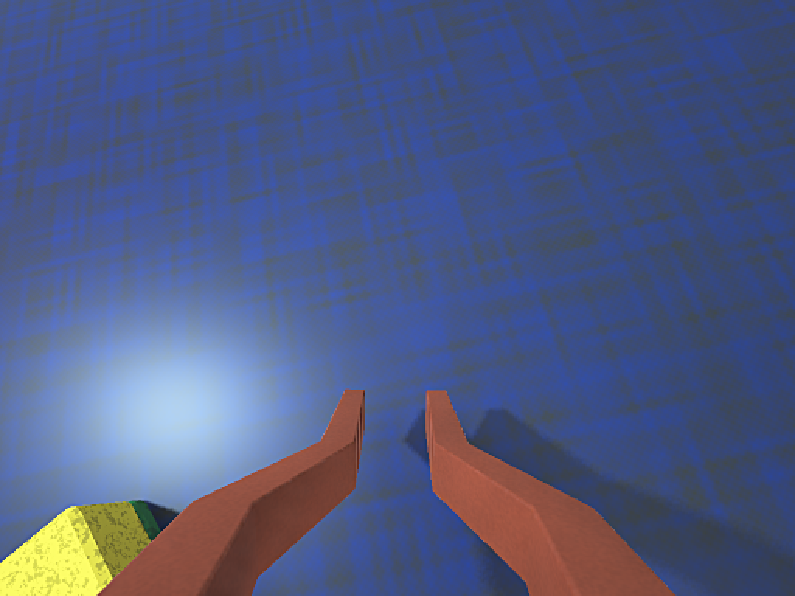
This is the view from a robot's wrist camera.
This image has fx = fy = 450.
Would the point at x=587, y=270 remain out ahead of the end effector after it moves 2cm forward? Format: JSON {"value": true}
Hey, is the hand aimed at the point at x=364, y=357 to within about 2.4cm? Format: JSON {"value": true}
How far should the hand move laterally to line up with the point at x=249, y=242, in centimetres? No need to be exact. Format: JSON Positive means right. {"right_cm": -6}
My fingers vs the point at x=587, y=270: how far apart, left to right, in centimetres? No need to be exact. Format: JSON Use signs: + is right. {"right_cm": 7}
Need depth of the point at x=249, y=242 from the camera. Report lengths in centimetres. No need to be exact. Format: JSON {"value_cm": 18}
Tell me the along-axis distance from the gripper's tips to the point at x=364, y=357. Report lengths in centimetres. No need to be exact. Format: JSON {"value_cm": 3}
